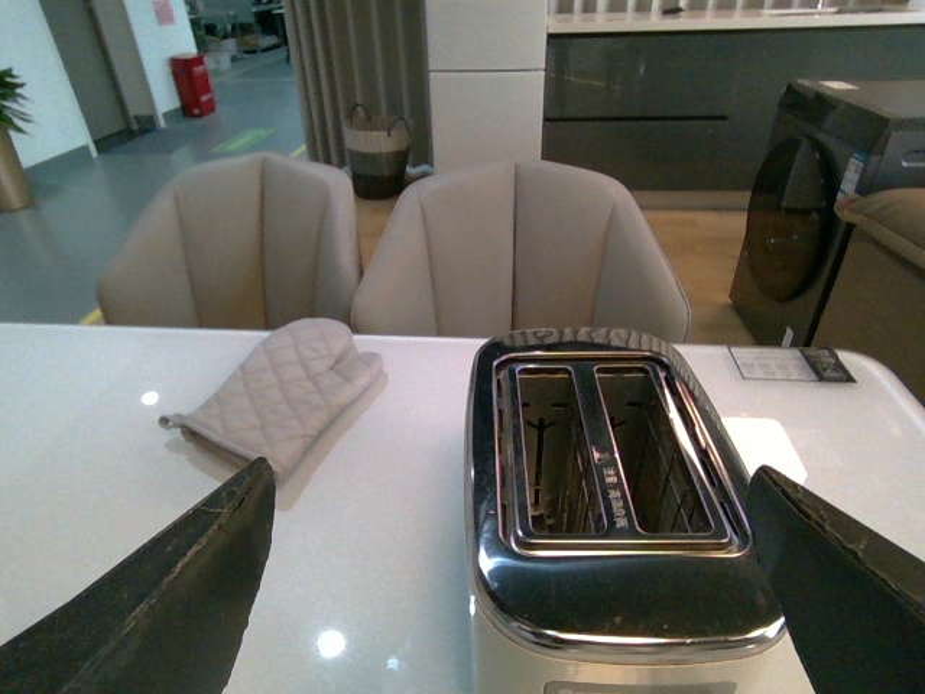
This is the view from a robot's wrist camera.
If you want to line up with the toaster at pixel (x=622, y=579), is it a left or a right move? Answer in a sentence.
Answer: The side of the gripper that the toaster at pixel (x=622, y=579) is on is the right.
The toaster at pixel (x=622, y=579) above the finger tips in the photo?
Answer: No.
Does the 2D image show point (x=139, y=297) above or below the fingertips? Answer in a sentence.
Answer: In the 2D image, point (x=139, y=297) is above the fingertips.
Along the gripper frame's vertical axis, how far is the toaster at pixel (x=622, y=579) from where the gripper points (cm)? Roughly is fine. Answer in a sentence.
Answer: For the arm to point straight at the toaster at pixel (x=622, y=579), its up/down shift in the gripper's own frame is 15 cm down.
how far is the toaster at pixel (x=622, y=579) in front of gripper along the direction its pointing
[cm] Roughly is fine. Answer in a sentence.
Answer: Ignoring sideways offset, the toaster at pixel (x=622, y=579) is ahead of the fingertips along the gripper's pointing direction by 10 cm.
